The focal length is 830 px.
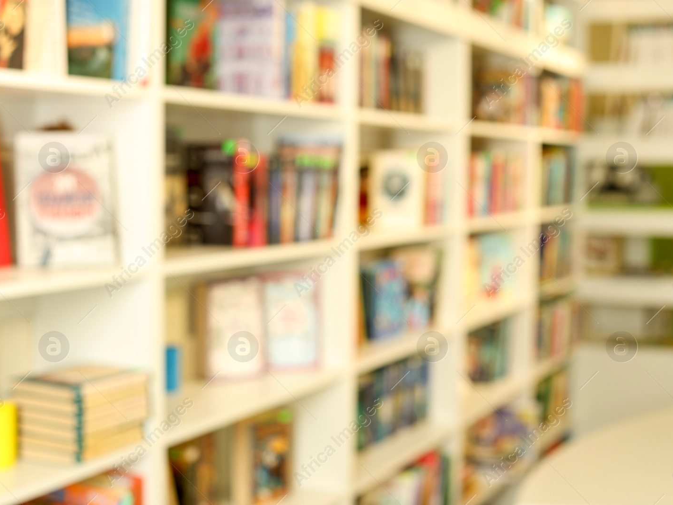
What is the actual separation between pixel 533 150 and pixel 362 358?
1.67 metres

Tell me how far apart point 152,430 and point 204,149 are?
73 cm

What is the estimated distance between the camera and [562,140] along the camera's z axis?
418cm

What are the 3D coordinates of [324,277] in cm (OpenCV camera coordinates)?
(-4, 8, 253)

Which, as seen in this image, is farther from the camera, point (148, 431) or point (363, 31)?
point (363, 31)

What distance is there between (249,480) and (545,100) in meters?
2.49

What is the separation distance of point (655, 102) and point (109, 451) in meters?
3.58

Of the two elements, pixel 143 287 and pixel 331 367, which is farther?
pixel 331 367

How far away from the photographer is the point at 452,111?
3.10m

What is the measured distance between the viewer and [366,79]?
2.64 metres

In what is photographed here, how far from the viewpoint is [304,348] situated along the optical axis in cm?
247

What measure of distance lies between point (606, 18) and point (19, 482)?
3812 millimetres

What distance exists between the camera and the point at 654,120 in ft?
14.3

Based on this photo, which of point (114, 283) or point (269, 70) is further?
point (269, 70)

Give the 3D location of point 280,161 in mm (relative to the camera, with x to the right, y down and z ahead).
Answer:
(-153, -247, 2252)

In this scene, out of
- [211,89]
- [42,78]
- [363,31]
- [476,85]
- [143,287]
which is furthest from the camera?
[476,85]

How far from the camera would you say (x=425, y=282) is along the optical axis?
305cm

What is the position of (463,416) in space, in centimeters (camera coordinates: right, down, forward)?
(50, 64, 324)

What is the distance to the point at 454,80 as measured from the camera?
10.1ft

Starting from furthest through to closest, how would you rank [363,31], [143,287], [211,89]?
[363,31], [211,89], [143,287]

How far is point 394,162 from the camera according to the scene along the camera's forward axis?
288cm

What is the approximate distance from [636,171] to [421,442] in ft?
7.41

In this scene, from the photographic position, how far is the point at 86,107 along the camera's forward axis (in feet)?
6.14
